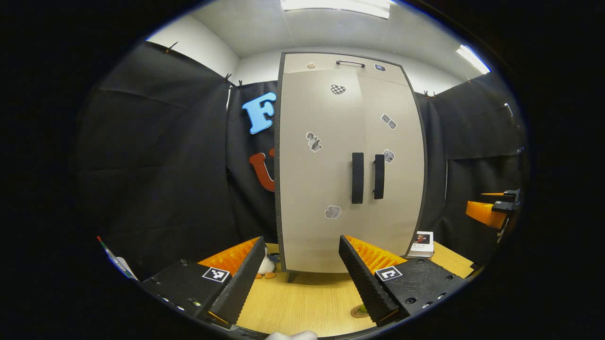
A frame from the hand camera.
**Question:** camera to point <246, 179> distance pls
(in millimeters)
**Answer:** 996 mm

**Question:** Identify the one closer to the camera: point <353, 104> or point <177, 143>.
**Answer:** point <353, 104>

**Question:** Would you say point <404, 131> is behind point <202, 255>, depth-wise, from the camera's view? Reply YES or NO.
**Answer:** NO

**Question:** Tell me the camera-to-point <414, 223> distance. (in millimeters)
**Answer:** 400 mm

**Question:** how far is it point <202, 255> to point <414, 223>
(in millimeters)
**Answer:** 1095 mm

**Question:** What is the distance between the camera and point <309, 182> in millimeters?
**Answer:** 404 mm

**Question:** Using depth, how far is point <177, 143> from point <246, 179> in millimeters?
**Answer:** 544 mm

